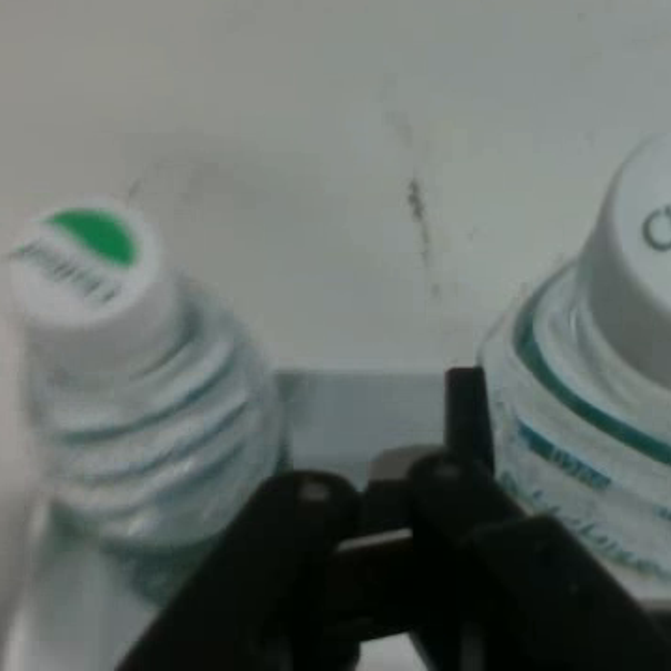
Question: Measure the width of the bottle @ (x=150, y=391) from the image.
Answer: 5.4 cm

